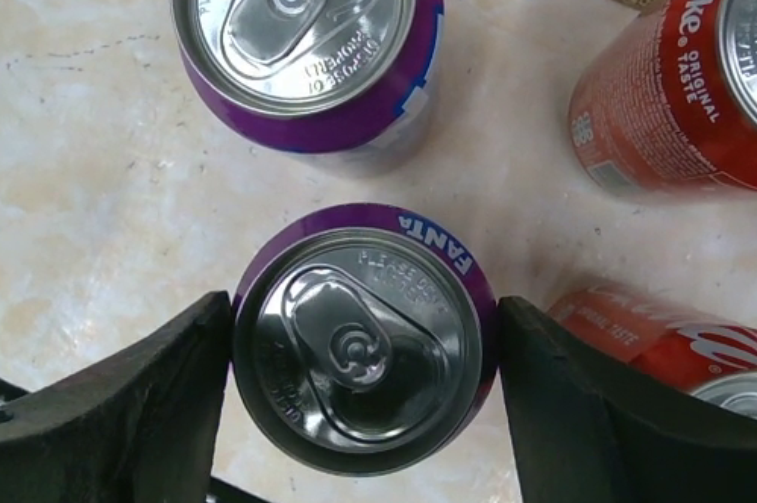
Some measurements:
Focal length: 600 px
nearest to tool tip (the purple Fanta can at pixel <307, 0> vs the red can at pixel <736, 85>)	the purple Fanta can
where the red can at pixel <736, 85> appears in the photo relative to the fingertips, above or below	above
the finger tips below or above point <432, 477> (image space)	above
